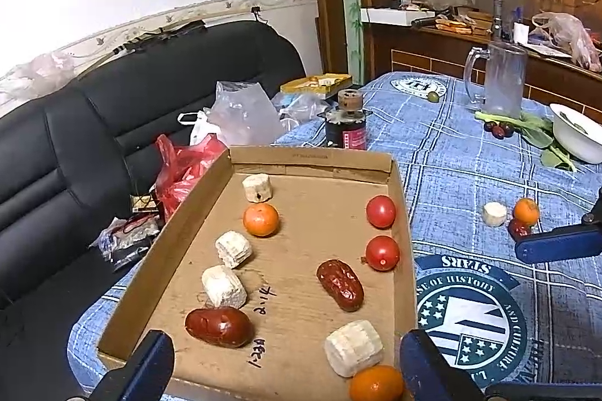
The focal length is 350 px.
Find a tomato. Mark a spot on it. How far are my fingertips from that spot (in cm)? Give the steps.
Where the fingertips would meet: at (286, 331), depth: about 13.1 cm
Tomato: at (383, 254), depth: about 28.3 cm
Forward = object depth - fingertip depth = 28.3 - 13.1 = 15.2 cm
Right of the fingertips: about 8.0 cm
Down from the fingertips: about -2.4 cm
Distance = sqrt(forward^2 + right^2 + down^2) = sqrt(15.2^2 + 8.0^2 + (-2.4)^2) = 17.3 cm
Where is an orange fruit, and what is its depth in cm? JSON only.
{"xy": [376, 386], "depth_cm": 18.8}
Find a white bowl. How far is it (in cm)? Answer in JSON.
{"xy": [574, 137], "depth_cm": 39.7}
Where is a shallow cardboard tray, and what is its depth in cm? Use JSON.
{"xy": [282, 376], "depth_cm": 22.4}
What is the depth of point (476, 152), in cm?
45.2
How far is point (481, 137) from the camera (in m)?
0.490
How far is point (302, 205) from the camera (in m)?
0.372
